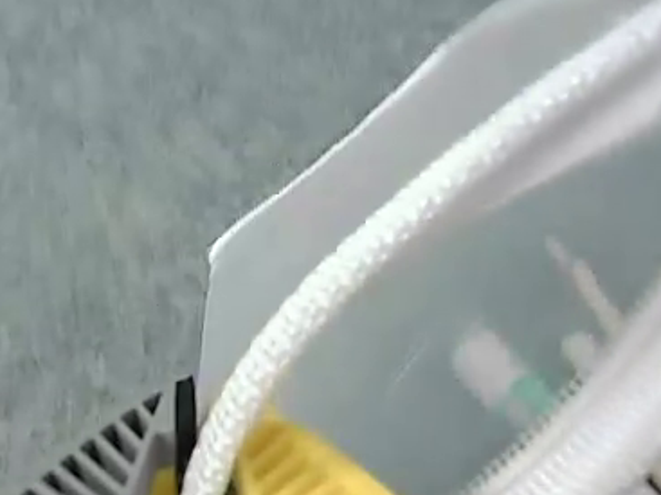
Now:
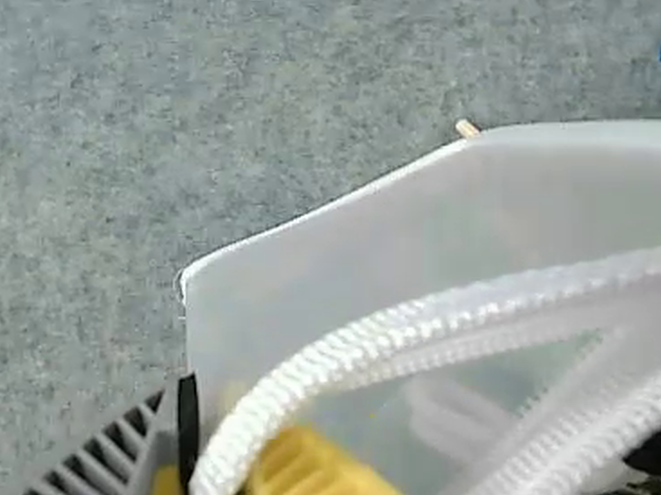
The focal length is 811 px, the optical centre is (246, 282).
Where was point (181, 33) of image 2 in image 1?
[311, 74]
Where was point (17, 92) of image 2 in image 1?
[139, 89]
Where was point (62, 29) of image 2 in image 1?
[196, 38]
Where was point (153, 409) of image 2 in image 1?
on the gripper
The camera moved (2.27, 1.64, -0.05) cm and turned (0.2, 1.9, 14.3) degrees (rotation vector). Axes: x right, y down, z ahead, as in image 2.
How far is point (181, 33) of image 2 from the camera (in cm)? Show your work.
Same point in image 1: (311, 74)
Lens distortion: small
Without the rotation = (311, 74) rotated by (-0.2, -1.9, -14.3) degrees = (231, 71)
Parallax in x = 231 − 181 = 50 px
Pixels from centre = 231 − 246 = -15 px
Depth = (focal length × move right − pixels from centre × move ahead) / parallax = (811 × 2.27 − (-15) × (-0.05)) / 50 = (1840.97 − 0.75) / 50 = 1840.22 / 50 = 36.8 cm
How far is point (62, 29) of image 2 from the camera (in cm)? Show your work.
Same point in image 1: (196, 38)
Lens distortion: small
Without the rotation = (196, 38) rotated by (-0.2, -1.9, -14.3) degrees = (111, 63)
Parallax in x = 111 − 62 = 49 px
Pixels from centre = 111 − 246 = -135 px
Depth = (focal length × move right − pixels from centre × move ahead) / parallax = (811 × 2.27 − (-135) × (-0.05)) / 49 = (1840.97 − 6.75) / 49 = 1834.22 / 49 = 37.4 cm
